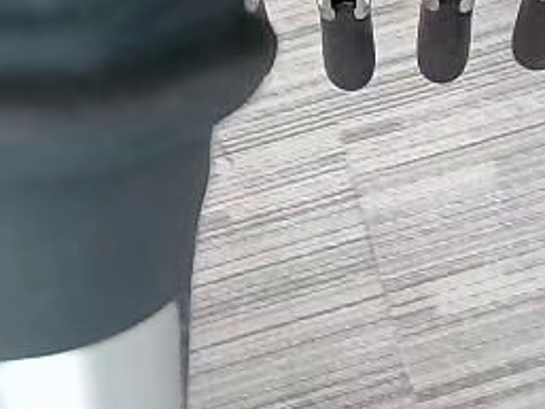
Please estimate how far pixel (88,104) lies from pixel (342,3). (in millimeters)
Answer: 125 mm
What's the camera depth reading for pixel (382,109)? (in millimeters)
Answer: 652 mm
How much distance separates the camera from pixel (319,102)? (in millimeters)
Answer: 664 mm
